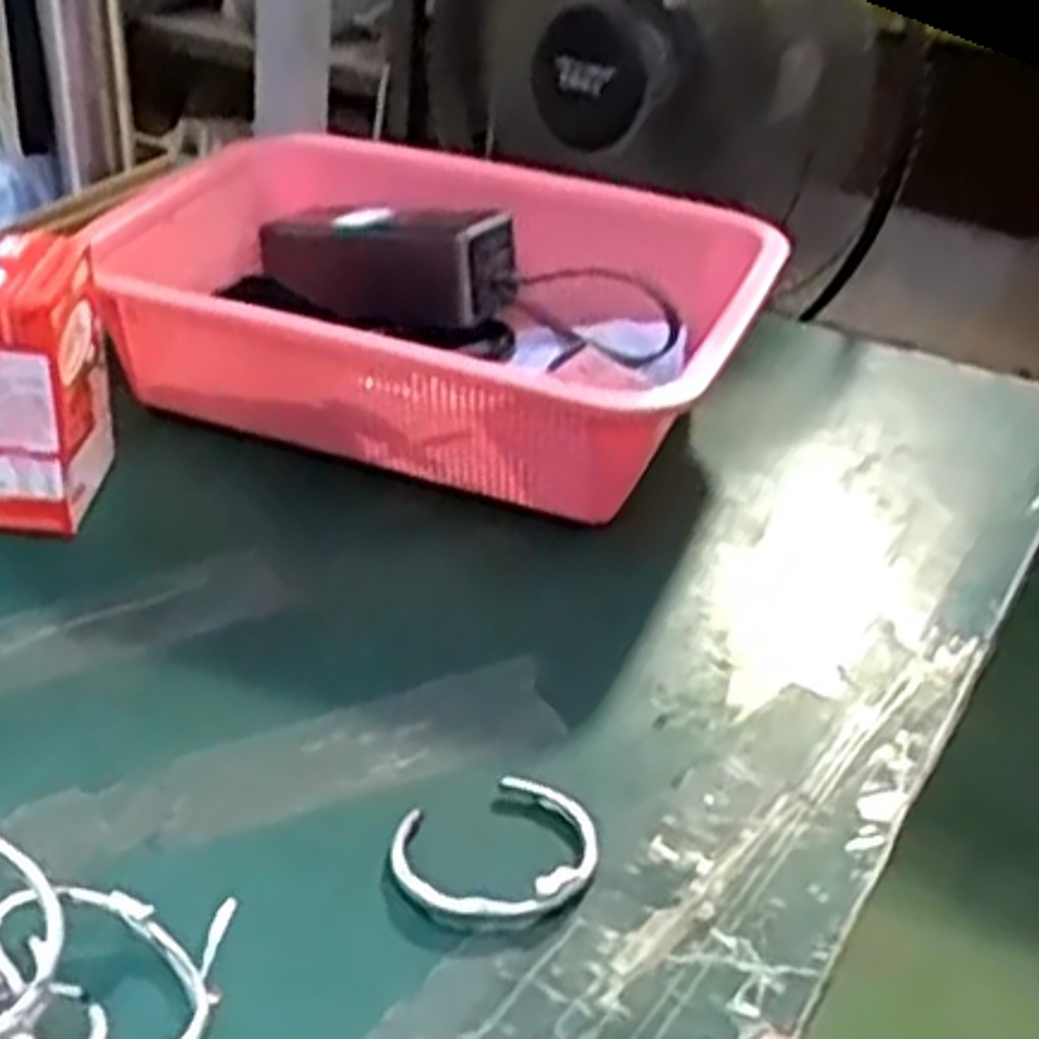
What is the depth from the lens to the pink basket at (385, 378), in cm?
67.6
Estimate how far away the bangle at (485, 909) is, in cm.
45.6
